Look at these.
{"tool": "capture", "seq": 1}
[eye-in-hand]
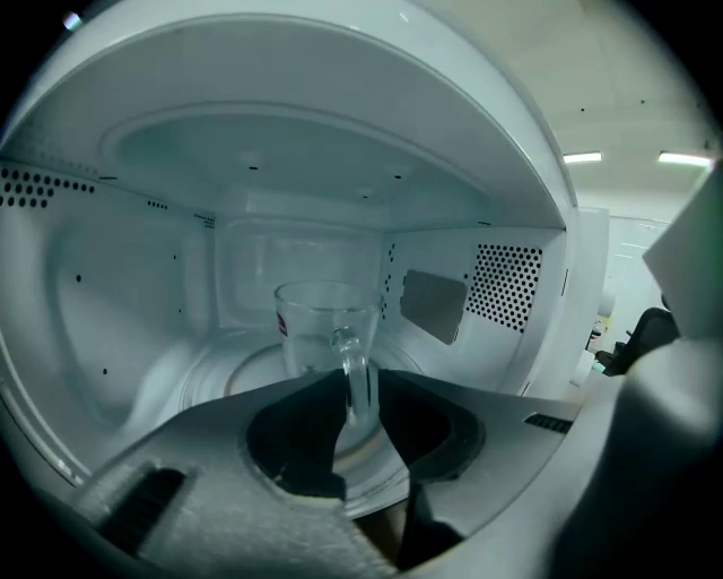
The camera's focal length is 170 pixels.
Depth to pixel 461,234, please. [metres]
Approximately 0.161 m.
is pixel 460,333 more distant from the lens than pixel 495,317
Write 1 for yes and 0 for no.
1
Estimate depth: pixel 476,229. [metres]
Approximately 0.144 m.
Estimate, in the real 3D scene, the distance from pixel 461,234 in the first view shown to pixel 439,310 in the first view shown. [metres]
Approximately 0.089 m.
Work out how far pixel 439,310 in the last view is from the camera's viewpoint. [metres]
Approximately 0.190 m.
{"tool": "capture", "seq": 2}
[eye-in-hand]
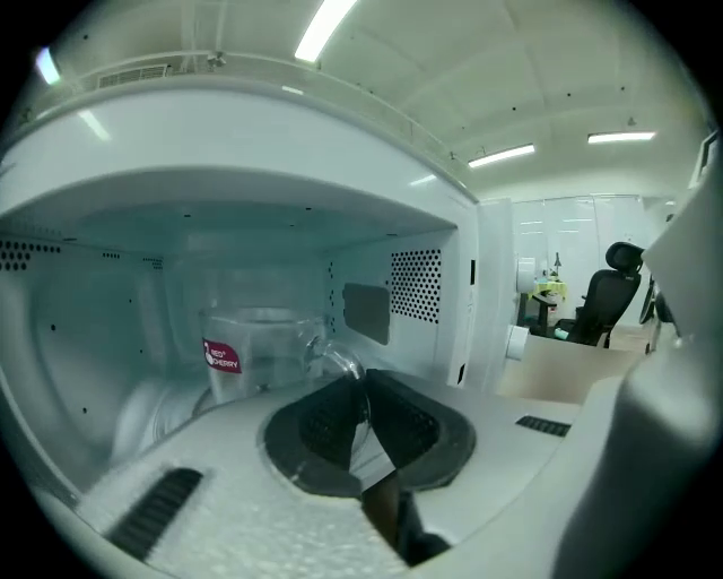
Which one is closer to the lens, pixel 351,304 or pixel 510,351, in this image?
Pixel 510,351.
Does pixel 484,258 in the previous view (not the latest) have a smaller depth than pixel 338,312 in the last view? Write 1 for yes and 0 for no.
1
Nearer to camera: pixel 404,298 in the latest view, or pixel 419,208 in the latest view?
Pixel 419,208 in the latest view.
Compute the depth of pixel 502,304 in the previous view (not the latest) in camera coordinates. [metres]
Approximately 0.122 m.
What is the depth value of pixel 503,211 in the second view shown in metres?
Approximately 0.122 m.
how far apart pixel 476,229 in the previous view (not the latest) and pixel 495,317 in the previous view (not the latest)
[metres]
Approximately 0.085 m.
